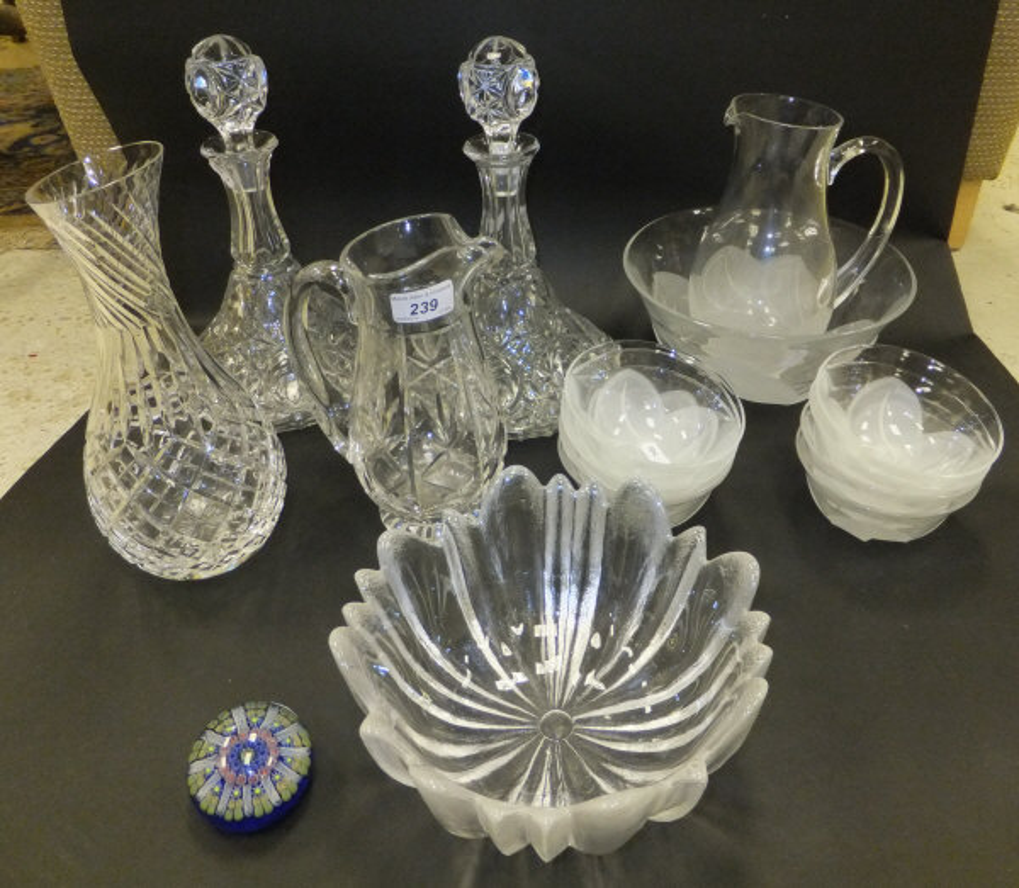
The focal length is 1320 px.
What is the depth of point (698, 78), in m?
0.96
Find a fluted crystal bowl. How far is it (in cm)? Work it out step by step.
Position in the image: (554, 664)
Edges: (340, 668), (768, 657)
Apparent size = √((768 - 340)² + (668 - 657)²) = 428 px
Physical size ≈ 23.7 cm
Depth = focal length × physical size / apparent size = 1320 × 23.7 / 428 = 73.1 cm
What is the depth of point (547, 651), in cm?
76.4
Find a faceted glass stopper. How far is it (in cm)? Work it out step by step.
Position in the image: (500, 89)
Edges: (498, 38), (501, 153)
Apparent size = √((501 - 498)² + (153 - 38)²) = 115 px
Physical size ≈ 6.8 cm
Depth = focal length × physical size / apparent size = 1320 × 6.8 / 115 = 78.1 cm
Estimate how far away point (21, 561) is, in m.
0.82
